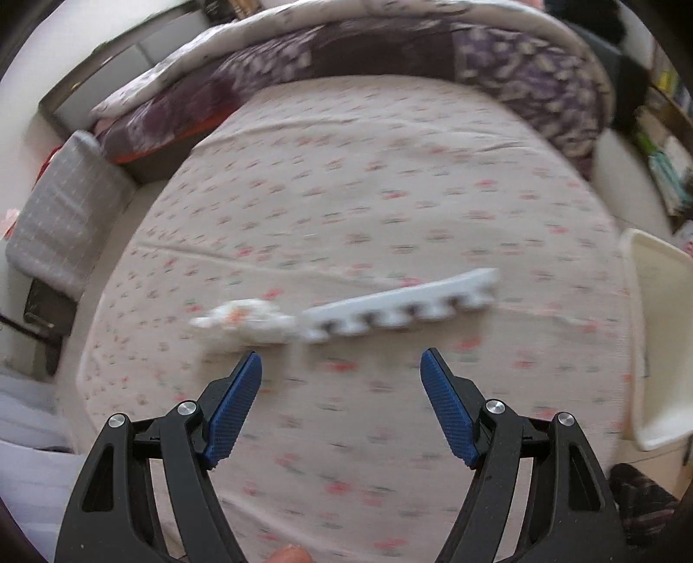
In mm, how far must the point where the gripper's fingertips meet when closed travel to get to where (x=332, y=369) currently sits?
53

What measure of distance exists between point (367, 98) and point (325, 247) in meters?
0.247

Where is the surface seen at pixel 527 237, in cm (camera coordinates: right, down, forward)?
(15.3, -4.1, 17.9)

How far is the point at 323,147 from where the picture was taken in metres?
0.274

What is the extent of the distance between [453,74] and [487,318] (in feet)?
1.313

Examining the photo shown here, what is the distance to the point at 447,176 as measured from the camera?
22.1 cm

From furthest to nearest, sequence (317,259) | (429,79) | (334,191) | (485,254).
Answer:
(429,79), (334,191), (317,259), (485,254)

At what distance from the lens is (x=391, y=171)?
0.778 feet

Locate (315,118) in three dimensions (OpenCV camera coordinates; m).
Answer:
(-0.033, -0.219, 0.298)

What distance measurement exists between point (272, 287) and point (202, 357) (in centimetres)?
9.0

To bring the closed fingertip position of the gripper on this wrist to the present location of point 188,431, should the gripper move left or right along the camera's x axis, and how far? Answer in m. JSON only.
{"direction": "left", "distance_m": 0.045}

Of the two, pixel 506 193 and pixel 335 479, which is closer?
pixel 335 479

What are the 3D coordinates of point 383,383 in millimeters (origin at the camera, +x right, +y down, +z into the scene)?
(28, 63, 167)

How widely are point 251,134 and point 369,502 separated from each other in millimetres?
437

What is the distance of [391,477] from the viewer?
0.139m

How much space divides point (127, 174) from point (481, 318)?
1.477 metres

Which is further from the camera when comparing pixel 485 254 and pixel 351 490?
pixel 485 254

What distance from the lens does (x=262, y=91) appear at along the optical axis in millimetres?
420

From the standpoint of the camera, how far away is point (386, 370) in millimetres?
170

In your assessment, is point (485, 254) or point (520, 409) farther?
point (485, 254)

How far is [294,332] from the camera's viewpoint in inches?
7.75

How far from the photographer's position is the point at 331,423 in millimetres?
163

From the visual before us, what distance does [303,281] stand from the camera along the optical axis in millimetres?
213

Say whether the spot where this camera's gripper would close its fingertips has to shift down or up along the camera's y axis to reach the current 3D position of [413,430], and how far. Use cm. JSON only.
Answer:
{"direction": "down", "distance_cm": 5.7}

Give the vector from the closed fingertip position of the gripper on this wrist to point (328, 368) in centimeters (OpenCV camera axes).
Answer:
(-0.9, 2.2, 4.9)

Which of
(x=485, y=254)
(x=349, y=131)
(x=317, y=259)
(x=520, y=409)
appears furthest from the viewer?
(x=349, y=131)

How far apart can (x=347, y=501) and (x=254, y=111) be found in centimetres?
53.2
